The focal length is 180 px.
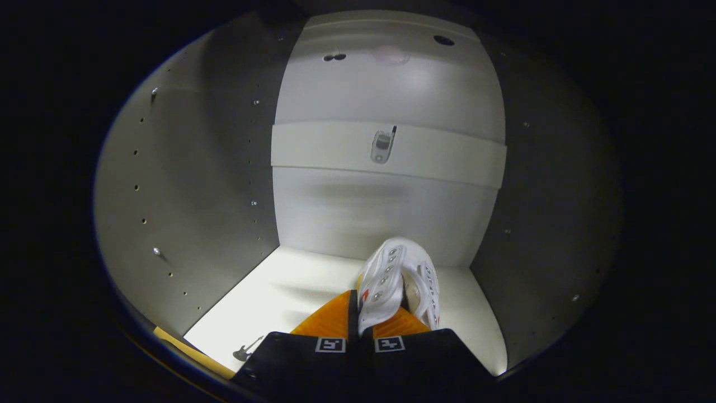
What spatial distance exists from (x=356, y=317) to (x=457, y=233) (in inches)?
7.96

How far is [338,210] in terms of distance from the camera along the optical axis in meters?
0.249

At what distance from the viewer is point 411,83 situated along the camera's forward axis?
0.177 meters

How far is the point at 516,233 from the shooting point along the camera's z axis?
0.154 m

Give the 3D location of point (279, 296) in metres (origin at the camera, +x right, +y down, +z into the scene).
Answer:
(-0.095, 0.117, 0.176)

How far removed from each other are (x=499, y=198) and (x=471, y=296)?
15.6cm

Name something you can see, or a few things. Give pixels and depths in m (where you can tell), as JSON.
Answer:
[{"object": "white shoe", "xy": [397, 279]}, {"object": "cabinet floor", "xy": [290, 291], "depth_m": 0.186}, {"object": "cross rail", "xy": [436, 157], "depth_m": 0.210}, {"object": "shoe cabinet", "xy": [184, 184]}, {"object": "back panel", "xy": [386, 206], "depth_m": 0.240}]

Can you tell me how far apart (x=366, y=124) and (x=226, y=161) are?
7.04 inches

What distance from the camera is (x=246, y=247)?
0.215 meters

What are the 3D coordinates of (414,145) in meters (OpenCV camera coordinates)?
(0.066, -0.090, 0.209)

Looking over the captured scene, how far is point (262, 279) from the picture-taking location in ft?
0.653

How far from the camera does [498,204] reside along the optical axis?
8.06 inches

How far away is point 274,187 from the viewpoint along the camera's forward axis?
0.249m

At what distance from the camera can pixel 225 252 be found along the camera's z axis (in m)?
0.174

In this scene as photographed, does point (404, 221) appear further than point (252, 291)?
Yes

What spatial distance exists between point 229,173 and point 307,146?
10.9 centimetres

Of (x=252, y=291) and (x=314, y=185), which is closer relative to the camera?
(x=252, y=291)
